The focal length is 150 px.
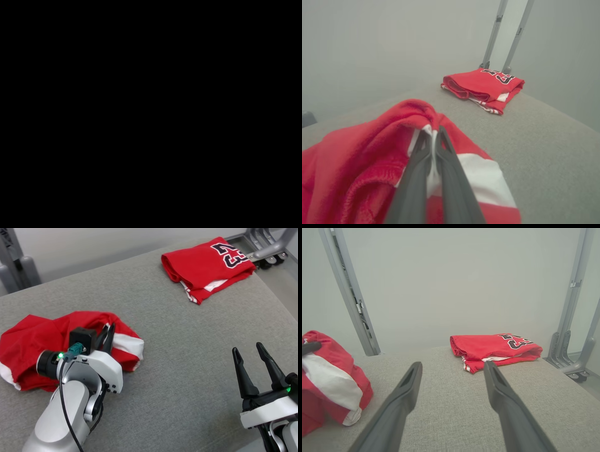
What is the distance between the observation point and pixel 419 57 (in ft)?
2.13

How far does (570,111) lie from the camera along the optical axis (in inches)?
32.27

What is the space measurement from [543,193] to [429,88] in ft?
1.06

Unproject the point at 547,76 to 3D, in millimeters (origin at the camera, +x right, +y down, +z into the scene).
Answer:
(506, -184, 846)

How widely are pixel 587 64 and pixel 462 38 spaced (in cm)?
57.4

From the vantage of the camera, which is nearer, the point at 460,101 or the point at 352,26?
the point at 460,101

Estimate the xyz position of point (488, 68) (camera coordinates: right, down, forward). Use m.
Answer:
(0.256, -0.297, 1.084)

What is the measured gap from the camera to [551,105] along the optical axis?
87.1 cm

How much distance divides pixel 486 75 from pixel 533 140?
0.23m

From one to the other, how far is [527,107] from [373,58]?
505mm

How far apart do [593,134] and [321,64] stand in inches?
28.86

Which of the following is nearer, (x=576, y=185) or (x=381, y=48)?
(x=576, y=185)

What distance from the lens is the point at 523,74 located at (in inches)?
36.66

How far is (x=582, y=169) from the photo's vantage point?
0.26 metres

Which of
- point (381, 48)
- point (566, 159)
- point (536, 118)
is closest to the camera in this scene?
point (566, 159)

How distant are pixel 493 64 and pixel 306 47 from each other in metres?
0.96

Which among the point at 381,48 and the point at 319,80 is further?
the point at 381,48

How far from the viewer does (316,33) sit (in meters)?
0.37

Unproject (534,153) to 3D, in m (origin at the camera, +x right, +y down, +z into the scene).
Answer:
(0.142, 0.070, 0.268)

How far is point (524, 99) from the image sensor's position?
441 mm

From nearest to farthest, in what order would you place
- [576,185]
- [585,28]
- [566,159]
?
[576,185], [566,159], [585,28]

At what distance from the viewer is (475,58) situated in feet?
3.08

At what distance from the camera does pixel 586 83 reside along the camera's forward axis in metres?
0.74
